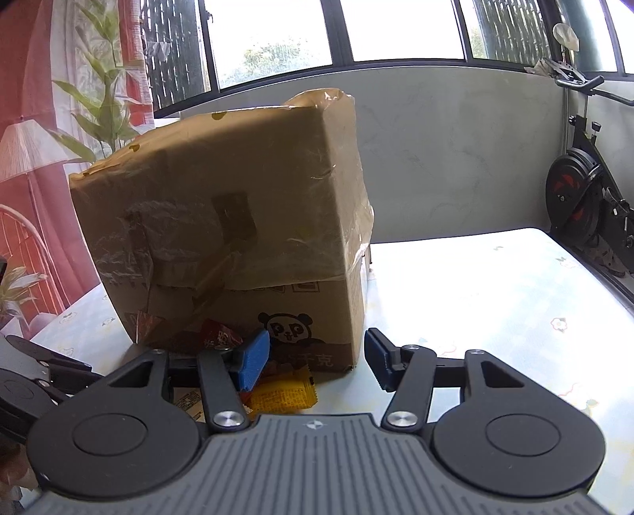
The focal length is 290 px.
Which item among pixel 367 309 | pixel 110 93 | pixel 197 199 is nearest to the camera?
pixel 197 199

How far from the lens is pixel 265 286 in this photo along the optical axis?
0.696 ft

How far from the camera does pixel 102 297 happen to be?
1.541 ft

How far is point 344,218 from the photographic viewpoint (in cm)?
19.9

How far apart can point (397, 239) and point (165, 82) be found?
5.642 feet

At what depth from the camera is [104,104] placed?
557mm

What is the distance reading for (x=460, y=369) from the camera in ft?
0.267

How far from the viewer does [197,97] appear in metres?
1.395

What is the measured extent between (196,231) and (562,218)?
1.657 m

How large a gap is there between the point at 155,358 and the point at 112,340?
1.174 feet

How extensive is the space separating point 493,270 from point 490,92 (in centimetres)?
140.2

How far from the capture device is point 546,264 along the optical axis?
1.050 feet

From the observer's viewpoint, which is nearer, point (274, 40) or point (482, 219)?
point (274, 40)

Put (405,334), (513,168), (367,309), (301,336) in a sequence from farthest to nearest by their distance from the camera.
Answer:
1. (513,168)
2. (367,309)
3. (405,334)
4. (301,336)

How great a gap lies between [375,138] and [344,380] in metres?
1.353

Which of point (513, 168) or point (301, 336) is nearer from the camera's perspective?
point (301, 336)

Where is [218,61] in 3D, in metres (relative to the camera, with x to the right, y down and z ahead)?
(-0.549, -1.133, 1.328)

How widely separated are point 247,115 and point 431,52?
1648 mm

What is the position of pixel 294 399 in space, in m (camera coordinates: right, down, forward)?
(-0.016, 0.106, 0.212)

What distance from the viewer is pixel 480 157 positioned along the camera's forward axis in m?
1.332

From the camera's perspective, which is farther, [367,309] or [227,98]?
[227,98]

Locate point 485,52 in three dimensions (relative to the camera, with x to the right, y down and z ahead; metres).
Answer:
(0.980, -1.212, 1.171)

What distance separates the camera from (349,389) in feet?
0.738
